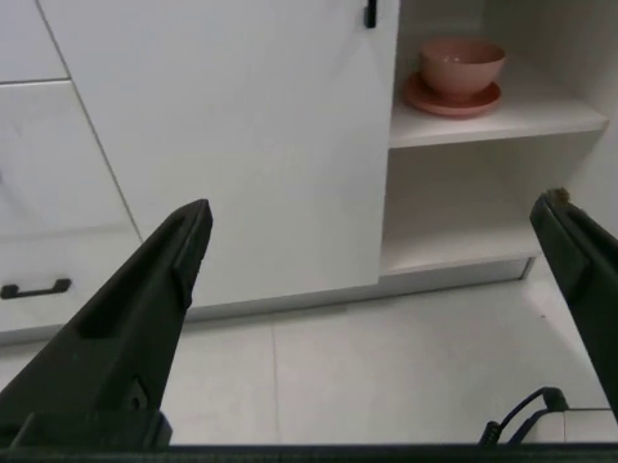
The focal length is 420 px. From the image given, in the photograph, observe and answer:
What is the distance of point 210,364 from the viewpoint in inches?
31.62

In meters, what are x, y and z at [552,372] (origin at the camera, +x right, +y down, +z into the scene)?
(0.452, 0.262, 0.742)

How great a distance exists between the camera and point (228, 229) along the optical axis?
2.189ft

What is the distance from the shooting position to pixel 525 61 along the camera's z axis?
80.4 centimetres

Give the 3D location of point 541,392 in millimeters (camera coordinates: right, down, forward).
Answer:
(409, 285, 706)

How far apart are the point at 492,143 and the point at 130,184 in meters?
0.78

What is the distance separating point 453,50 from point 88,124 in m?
0.59

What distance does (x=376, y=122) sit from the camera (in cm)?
56.9

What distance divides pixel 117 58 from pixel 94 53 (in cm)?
2.4

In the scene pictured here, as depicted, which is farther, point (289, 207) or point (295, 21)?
point (289, 207)

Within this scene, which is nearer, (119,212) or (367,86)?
(367,86)

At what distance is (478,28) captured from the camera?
981mm

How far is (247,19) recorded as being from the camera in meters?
0.48

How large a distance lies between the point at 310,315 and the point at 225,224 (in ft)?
1.00

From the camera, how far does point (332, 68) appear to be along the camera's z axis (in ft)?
1.71

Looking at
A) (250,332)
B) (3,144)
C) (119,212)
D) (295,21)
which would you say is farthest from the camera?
(250,332)

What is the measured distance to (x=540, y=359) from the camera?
0.76 metres

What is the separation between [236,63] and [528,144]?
634mm

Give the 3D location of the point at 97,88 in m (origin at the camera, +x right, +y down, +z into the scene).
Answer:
(-0.248, -0.169, 0.520)

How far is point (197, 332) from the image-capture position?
851mm

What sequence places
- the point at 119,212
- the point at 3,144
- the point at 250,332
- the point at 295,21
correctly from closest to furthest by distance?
the point at 295,21 → the point at 3,144 → the point at 119,212 → the point at 250,332

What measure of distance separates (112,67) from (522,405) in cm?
79.3
